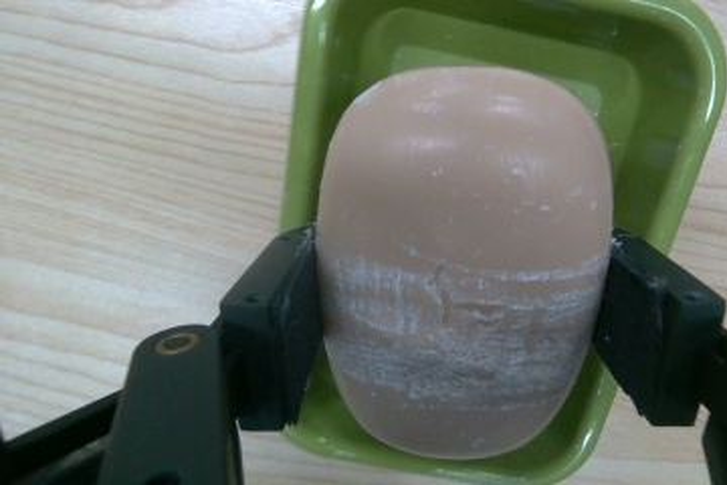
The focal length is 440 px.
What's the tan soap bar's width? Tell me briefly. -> 5.3cm, roughly.
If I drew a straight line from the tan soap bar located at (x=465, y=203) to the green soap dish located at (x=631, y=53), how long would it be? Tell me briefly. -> Just about 7.1cm.
